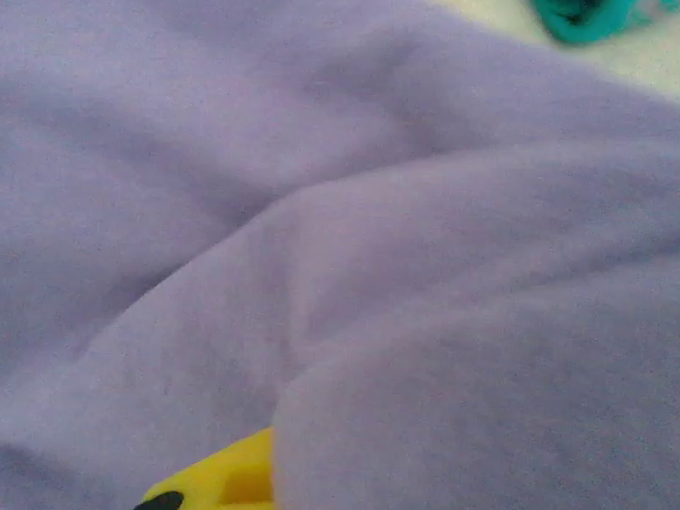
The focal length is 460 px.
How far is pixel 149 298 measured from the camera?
0.586 feet

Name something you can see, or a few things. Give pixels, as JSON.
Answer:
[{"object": "t-shirt", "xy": [369, 218]}]

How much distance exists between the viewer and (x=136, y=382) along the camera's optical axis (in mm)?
164

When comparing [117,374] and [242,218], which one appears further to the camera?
[242,218]

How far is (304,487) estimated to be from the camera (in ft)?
0.209

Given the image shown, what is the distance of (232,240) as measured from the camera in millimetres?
191

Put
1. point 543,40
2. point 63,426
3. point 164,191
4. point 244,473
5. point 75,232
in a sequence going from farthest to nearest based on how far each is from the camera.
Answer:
point 543,40
point 164,191
point 75,232
point 63,426
point 244,473

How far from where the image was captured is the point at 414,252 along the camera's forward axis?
18.4cm

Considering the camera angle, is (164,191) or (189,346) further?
(164,191)

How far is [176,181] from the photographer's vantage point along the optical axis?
20.2 centimetres

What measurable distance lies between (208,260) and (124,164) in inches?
2.27

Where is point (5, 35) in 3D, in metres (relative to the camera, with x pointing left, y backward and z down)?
(0.136, -0.184, -0.089)

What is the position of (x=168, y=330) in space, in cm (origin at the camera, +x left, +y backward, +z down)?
(6.5, -17.2, 2.9)

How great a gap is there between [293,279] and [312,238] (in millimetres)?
19

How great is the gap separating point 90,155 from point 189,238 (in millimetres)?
54

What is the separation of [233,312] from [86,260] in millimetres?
62

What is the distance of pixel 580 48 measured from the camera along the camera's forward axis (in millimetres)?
351

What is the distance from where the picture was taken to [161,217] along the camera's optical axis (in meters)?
0.195
